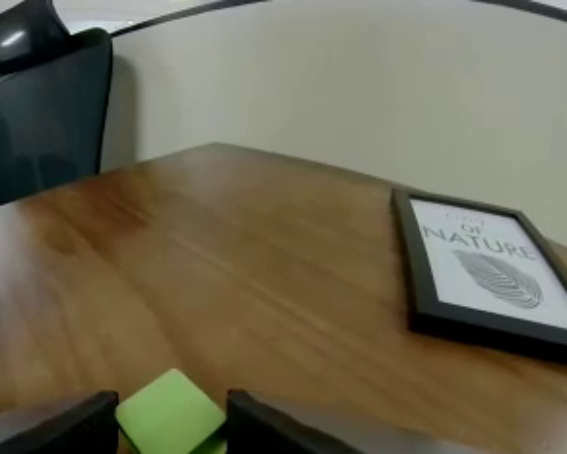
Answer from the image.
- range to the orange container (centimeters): not found
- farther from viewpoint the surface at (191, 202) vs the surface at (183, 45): surface at (183, 45)
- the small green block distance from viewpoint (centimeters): 8
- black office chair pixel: (43, 105)
